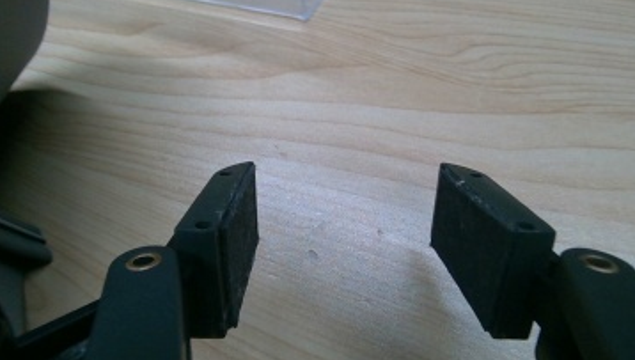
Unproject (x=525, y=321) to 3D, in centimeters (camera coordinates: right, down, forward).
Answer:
(4.0, 2.7, 7.4)

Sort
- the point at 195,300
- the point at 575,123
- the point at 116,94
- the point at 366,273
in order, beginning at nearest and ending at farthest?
the point at 195,300, the point at 366,273, the point at 575,123, the point at 116,94

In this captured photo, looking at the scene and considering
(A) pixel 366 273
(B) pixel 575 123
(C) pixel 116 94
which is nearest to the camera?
(A) pixel 366 273

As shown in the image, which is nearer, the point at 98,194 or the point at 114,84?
the point at 98,194

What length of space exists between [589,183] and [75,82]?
0.215m

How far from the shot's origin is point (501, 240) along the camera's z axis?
0.071 metres

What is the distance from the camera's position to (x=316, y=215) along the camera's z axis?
5.11 inches

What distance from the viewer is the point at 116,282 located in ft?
0.196

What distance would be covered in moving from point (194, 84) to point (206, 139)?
0.033m

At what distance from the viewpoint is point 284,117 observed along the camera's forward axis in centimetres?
15.3

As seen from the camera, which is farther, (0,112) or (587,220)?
(0,112)

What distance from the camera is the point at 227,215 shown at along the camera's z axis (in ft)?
0.246

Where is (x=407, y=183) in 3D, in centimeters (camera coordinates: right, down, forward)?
(3.1, 0.1, 13.3)

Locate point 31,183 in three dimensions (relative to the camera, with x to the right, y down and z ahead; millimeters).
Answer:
(-113, 1, 148)

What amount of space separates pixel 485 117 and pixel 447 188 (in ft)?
0.224

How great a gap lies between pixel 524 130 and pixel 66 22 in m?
0.230

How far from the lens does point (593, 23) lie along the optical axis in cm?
16.6

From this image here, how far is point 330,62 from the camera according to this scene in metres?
0.167

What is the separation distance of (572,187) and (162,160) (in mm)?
147

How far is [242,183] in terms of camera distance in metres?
0.089

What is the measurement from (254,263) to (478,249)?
7.0 centimetres

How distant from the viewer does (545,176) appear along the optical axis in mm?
130
